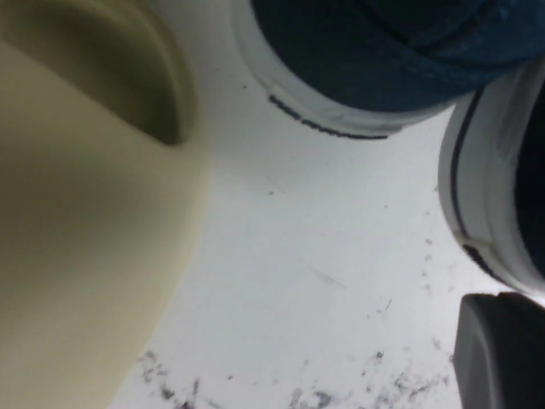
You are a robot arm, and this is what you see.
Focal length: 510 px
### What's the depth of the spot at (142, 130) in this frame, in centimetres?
about 17.7 cm

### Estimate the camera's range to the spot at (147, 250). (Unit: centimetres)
about 16.3 cm

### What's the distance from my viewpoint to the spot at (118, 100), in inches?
about 7.1 in

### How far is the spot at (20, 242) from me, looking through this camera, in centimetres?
about 13.5 cm

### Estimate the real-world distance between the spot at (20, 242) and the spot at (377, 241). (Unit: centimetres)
about 13.7 cm

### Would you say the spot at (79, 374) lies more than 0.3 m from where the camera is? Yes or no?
no

